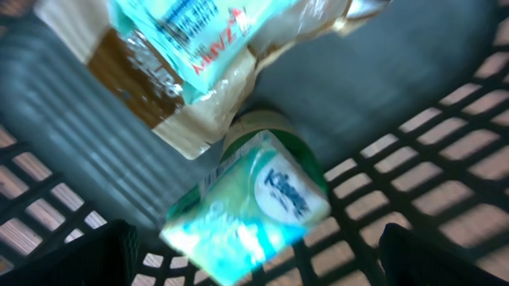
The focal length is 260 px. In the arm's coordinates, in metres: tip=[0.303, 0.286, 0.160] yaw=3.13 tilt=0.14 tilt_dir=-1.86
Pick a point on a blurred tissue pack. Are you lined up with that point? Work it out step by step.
Blurred tissue pack: pixel (254, 202)
Going straight down, the gripper lands at: (251, 199)
Offset right in the picture ≈ 0.002 m
Offset up in the picture ≈ -0.001 m
Picture right, in the arm's axes = (cos(yaw), sin(yaw)) = (cos(3.13), sin(3.13)) = (-1.000, 0.012)
Picture up, in the arm's axes = (-sin(yaw), cos(yaw)) = (-0.012, -1.000)
Move = offset right × picture right + offset up × picture up = 0.002 × (-1.000, 0.012) + (-0.001) × (-0.012, -1.000) = (-0.002, 0.001) m
New position = tip + move = (0.303, 0.286) + (-0.002, 0.001) = (0.301, 0.287) m
Length of the move = √((-0.002)² + 0.001²) = 0.002 m
Lined up (within 0.02 m)? 0.002 < 0.02, so yes
